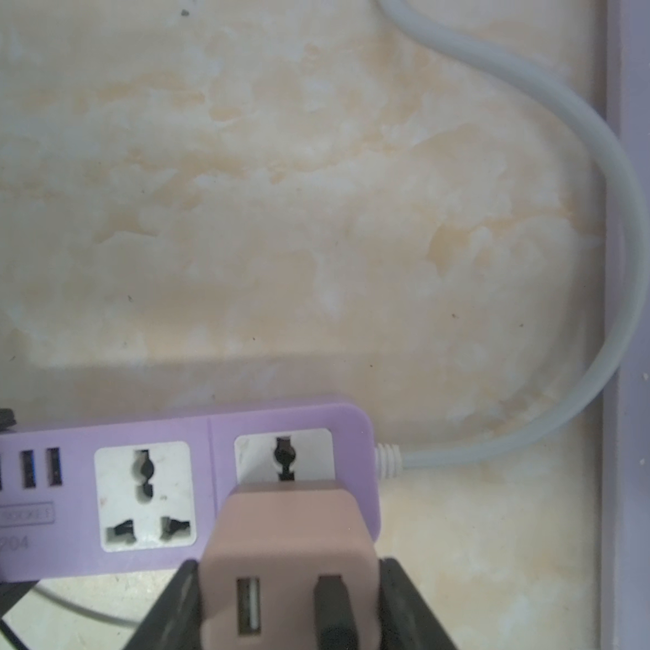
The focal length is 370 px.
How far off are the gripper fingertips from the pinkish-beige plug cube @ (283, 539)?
approx. 0.016 m
